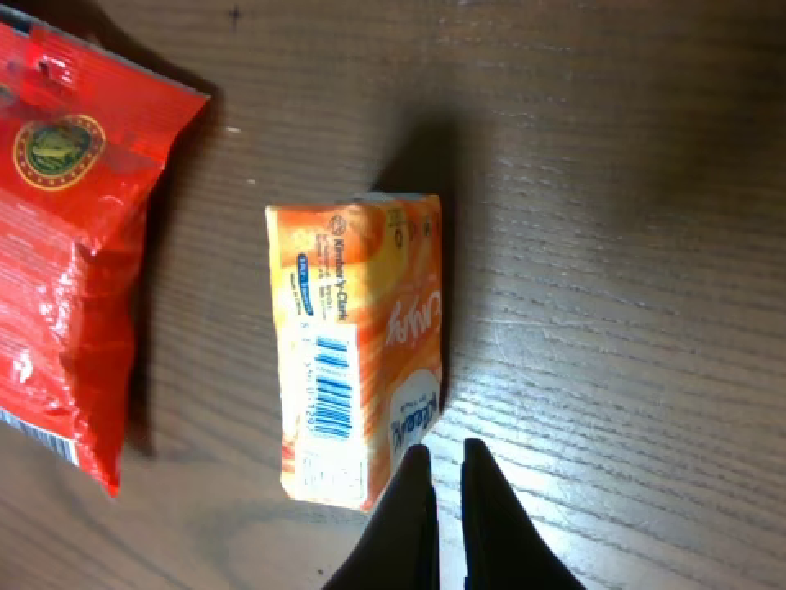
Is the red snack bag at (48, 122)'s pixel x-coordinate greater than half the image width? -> no
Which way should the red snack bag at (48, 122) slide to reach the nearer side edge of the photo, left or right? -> left
